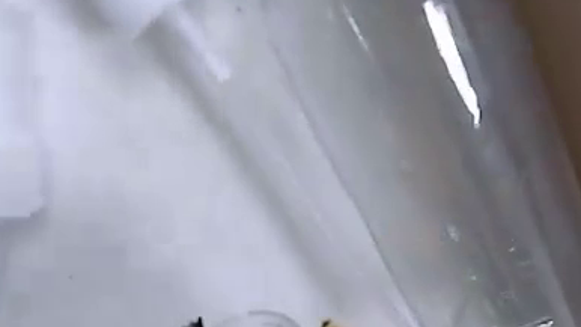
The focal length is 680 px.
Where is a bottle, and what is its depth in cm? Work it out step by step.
Position in the image: (399, 41)
Edge pixels: (330, 157), (537, 75)
Apparent size = √((537 − 330)² + (157 − 75)²) = 223 px
Physical size ≈ 4.9 cm
Depth = focal length × physical size ÷ apparent size = 680 × 4.9 ÷ 223 = 14.9 cm
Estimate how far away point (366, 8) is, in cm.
14.4
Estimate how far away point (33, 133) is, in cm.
15.1
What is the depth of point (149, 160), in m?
0.156
